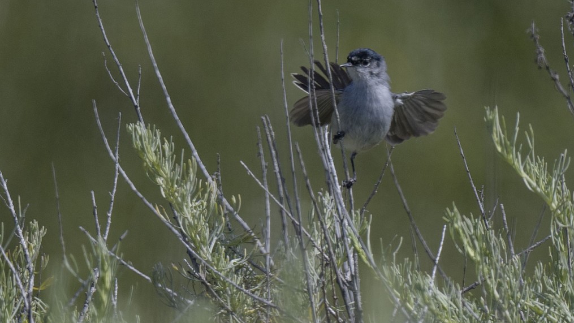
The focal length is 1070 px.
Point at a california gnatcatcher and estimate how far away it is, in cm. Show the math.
Pixel: (364, 104)
Opposite edges: (295, 84), (439, 119)
Size in the image = √((439 − 295)² + (119 − 84)²) = 148 px
Real size ≈ 9.8 cm
Distance from the camera = focal length × real size / size in the image = 1070 × 9.8 / 148 = 70.9 cm
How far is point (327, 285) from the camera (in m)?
0.476
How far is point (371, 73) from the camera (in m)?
0.720
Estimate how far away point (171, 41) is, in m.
0.913
